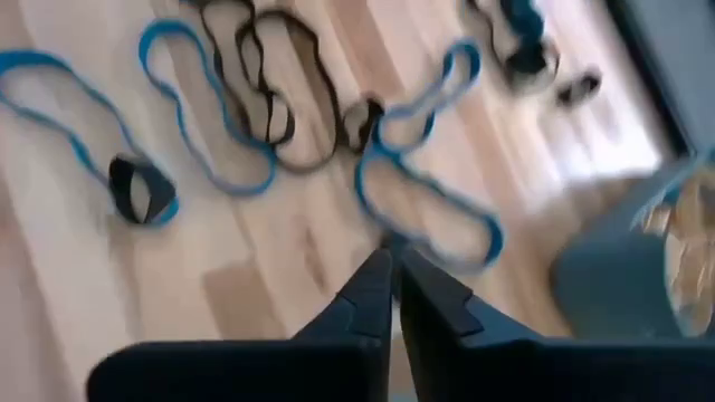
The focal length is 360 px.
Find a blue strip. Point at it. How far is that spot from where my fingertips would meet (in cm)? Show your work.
Where the fingertips would meet: pixel (399, 262), depth ≈ 10.9 cm
Blue strip: pixel (164, 27), depth ≈ 28.4 cm
Forward = object depth − fingertip depth = 28.4 − 10.9 = 17.5 cm
Right of the fingertips ≈ -16.8 cm
Down from the fingertips ≈ -15.6 cm
Distance = √(forward² + right² + down²) = √(17.5² + (-16.8)² + (-15.6)²) = 28.8 cm
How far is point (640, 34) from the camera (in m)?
0.441
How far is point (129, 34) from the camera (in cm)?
27.8
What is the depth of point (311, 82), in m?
0.316
